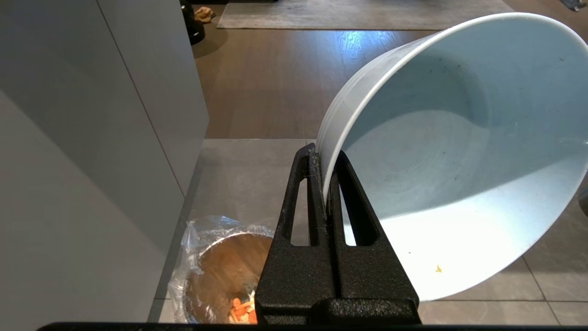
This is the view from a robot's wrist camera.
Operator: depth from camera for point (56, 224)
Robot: 38.7 cm
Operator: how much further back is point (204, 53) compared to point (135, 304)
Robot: 100.9 cm
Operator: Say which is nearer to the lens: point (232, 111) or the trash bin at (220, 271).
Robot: the trash bin at (220, 271)
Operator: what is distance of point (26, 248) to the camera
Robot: 34.3 cm
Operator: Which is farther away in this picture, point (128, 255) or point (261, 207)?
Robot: point (261, 207)
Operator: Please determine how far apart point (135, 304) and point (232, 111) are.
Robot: 84.7 cm
